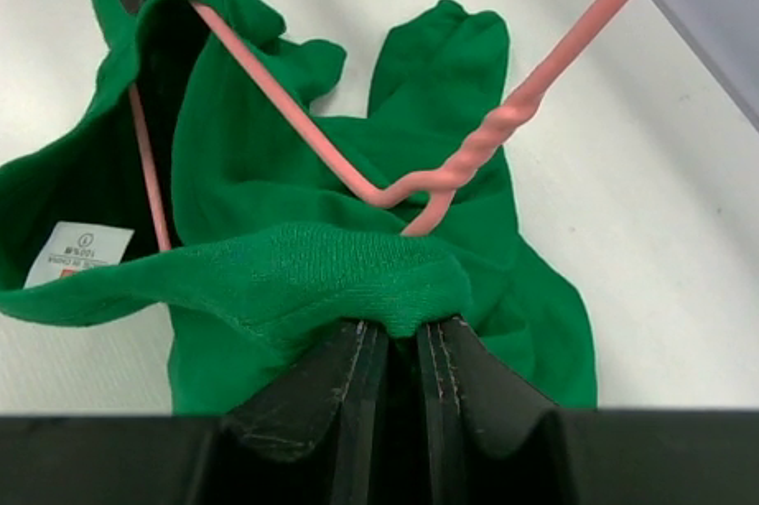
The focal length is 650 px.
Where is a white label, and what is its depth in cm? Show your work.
Pixel: (76, 247)
Opposite edges: (37, 257), (133, 230)
Apparent size = √((133 - 37)² + (257 - 230)²) = 100 px
Actual size ≈ 3.1 cm
Distance = focal length · actual size / apparent size = 650 · 3.1 / 100 = 20.1 cm
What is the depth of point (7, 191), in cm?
20.0
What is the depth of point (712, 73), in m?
0.565
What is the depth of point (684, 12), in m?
0.584
